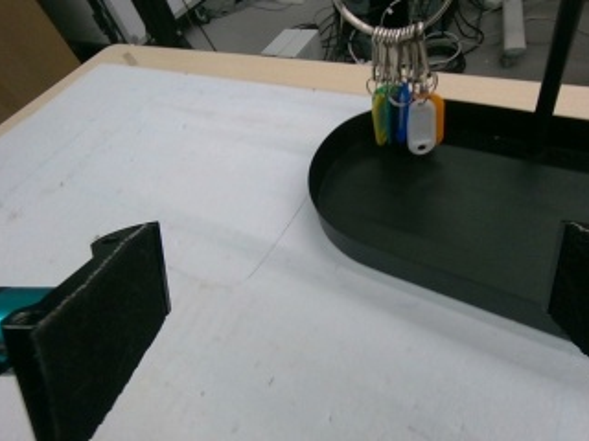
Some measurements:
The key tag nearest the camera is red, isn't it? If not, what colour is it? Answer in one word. White
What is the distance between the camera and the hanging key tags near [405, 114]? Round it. Approx. 30 cm.
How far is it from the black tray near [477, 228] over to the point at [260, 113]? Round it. Approx. 26 cm.
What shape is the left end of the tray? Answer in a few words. Rounded, like a curve
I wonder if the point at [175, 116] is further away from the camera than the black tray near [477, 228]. Yes.
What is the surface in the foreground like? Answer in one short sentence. It is a table with a white, slightly marked top and a light wood edge.
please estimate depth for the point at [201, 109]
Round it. Approx. 46 cm.
